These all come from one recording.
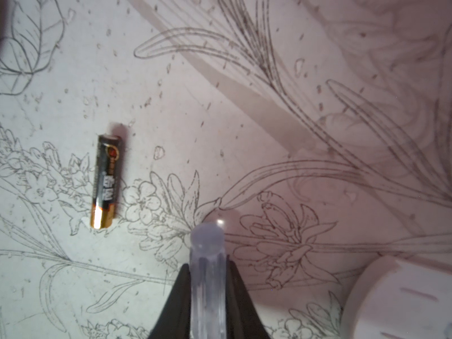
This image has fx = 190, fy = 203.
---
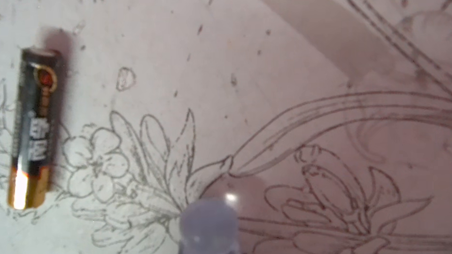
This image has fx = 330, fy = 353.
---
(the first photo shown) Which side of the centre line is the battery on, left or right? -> left
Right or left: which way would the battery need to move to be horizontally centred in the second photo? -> right
